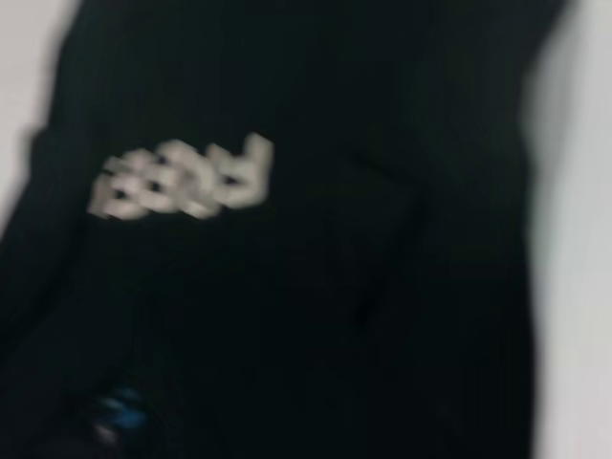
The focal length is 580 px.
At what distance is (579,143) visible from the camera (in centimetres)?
25.2

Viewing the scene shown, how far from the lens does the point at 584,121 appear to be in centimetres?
25.3

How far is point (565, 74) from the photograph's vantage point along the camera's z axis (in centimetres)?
26.4

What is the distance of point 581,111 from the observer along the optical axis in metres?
0.255

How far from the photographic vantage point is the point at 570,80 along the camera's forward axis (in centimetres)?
26.2

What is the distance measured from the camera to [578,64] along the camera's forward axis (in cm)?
26.2
